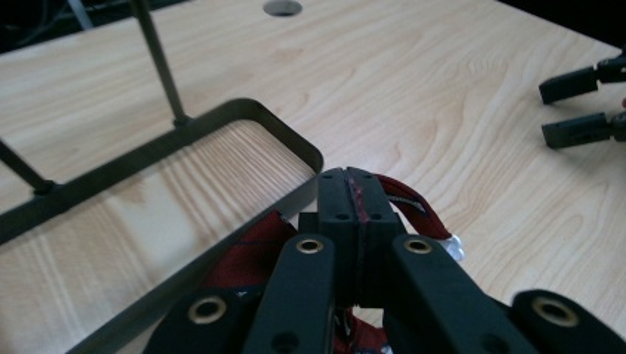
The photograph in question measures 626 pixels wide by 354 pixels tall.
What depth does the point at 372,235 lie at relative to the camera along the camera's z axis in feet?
0.263

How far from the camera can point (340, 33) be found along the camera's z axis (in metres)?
0.367

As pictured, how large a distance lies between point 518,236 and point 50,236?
298 millimetres

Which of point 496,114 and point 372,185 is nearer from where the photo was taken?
point 372,185

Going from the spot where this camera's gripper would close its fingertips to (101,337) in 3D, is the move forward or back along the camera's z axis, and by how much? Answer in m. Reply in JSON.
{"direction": "forward", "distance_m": 0.033}

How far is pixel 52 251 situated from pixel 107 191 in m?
0.046

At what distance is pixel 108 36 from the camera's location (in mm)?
343

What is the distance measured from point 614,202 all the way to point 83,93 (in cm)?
44.3

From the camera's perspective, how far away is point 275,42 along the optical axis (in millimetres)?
350

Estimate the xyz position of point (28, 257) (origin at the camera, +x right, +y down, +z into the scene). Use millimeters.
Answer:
(-163, 47, 182)

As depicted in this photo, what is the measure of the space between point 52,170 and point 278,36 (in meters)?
0.251

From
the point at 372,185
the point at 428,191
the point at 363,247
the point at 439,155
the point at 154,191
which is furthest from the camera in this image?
the point at 439,155

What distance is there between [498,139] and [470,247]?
0.115 m

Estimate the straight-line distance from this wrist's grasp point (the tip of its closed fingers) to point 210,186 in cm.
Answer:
13.3

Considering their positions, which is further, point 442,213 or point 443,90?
point 443,90

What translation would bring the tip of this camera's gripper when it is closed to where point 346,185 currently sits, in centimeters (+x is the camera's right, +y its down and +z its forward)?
(0.0, -0.4, -1.0)

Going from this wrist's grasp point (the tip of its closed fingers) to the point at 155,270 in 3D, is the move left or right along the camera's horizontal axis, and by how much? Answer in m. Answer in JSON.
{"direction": "left", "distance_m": 0.100}

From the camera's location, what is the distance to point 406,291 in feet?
0.209

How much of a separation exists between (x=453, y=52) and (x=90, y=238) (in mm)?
376

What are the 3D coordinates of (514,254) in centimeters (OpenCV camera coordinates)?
(13.2, 5.1, 20.6)

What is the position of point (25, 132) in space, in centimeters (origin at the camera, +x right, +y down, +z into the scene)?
(-22.9, -3.6, 25.4)

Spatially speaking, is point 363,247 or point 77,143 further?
point 77,143

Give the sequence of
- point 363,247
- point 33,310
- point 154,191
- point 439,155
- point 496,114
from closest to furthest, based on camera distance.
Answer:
point 363,247, point 33,310, point 154,191, point 439,155, point 496,114

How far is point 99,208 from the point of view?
204mm

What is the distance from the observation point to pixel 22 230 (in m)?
0.189

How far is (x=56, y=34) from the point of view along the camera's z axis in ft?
4.666

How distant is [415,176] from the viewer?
0.242 meters
